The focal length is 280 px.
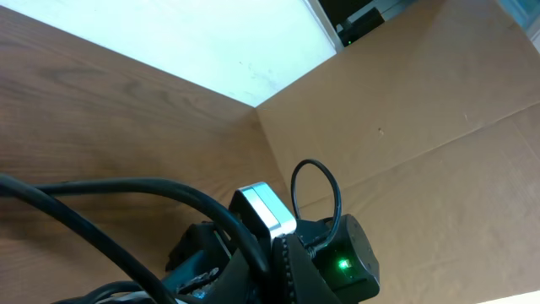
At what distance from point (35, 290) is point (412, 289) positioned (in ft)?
2.788

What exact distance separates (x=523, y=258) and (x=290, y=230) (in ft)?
2.704

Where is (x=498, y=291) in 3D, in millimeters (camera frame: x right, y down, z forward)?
(579, 356, 693)

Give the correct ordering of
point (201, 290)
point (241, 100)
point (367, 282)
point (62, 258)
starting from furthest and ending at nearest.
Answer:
1. point (241, 100)
2. point (62, 258)
3. point (367, 282)
4. point (201, 290)

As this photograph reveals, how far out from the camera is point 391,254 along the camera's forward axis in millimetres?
803

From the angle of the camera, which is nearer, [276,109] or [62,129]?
[62,129]

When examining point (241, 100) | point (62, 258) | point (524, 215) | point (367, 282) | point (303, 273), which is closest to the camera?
point (303, 273)

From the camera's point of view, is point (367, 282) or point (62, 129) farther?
point (62, 129)

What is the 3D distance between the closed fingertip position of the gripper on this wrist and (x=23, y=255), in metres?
0.345

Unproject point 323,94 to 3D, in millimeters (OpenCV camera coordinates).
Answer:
(175, -195, 923)

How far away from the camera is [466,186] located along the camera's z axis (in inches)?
28.53

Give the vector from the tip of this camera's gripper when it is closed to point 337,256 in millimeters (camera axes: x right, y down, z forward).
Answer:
(56, 52, 130)

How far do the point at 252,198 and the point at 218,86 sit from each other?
700 millimetres

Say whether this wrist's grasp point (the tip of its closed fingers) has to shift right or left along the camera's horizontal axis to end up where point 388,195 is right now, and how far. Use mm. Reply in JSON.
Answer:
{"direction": "right", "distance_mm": 349}

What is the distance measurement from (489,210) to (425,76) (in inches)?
15.58

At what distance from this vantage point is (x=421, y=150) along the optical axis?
2.547 ft

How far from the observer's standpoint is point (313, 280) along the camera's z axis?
64mm

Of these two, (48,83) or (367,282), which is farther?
(48,83)

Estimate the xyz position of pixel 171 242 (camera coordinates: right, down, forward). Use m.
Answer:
(-0.170, 0.154, 0.465)

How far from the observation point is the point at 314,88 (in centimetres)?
94.1

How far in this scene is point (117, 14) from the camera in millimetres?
482

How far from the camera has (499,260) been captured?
2.270 feet

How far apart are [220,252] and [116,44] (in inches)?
20.43

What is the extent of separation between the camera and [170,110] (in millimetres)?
622

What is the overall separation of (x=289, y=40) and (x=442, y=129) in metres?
0.489

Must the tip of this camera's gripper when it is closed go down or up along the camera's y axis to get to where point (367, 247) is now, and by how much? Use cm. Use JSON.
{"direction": "down", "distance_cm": 5.5}

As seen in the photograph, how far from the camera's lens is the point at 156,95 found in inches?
23.62
